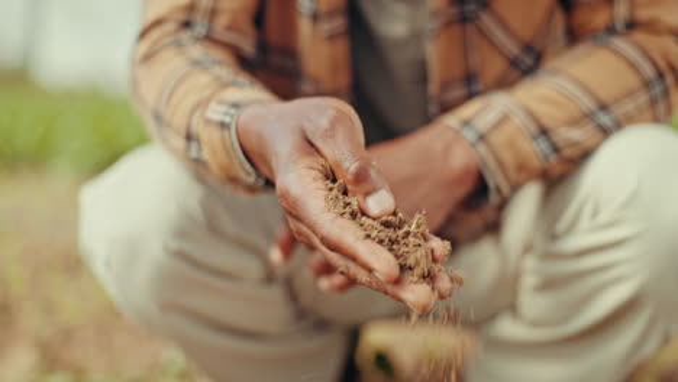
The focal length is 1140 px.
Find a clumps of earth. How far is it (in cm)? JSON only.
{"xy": [393, 235], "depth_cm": 79.1}
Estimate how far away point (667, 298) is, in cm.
98.4
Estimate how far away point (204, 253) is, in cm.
102.9
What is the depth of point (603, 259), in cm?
99.8
